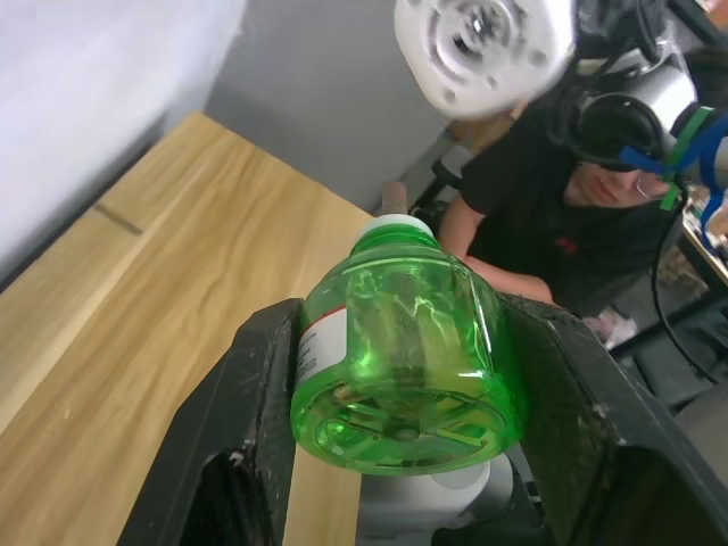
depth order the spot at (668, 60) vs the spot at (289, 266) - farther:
spot at (289, 266)
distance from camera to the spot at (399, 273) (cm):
7.9
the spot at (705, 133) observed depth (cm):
25.0
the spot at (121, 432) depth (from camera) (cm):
27.4
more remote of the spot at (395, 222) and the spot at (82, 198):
spot at (82, 198)
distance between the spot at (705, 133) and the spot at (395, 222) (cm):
24.5
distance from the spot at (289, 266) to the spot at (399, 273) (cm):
37.2
